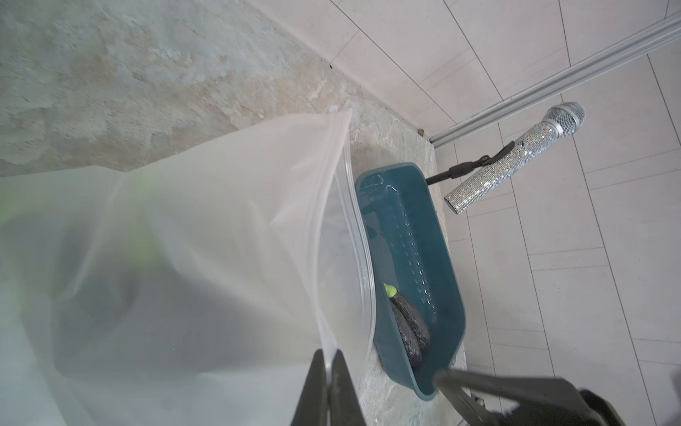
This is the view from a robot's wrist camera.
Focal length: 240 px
So how far away from us is pixel (438, 273) in this picture?
(a) 102.0 cm
(b) 51.9 cm
(c) 26.4 cm
Answer: b
Where along the depth axis is pixel (605, 244), counting from the camera?
(a) 27.5 cm
(b) 50.4 cm
(c) 15.0 cm
Answer: b
In this picture, how far from the camera is pixel (61, 84)?
(a) 20.2 cm
(b) 33.3 cm
Answer: a
what is distance of pixel (84, 26) to the camera
(a) 14.2 cm
(b) 9.2 cm
(c) 6.0 cm
(d) 21.9 cm
Answer: d
What's the 3D distance pixel (388, 190) to pixel (438, 273)?
(a) 20.2 cm
(b) 2.9 cm
(c) 10.6 cm
(d) 5.6 cm
Answer: a
What's the distance to pixel (470, 109) from the camera position?
(a) 65.7 cm
(b) 36.4 cm
Answer: a
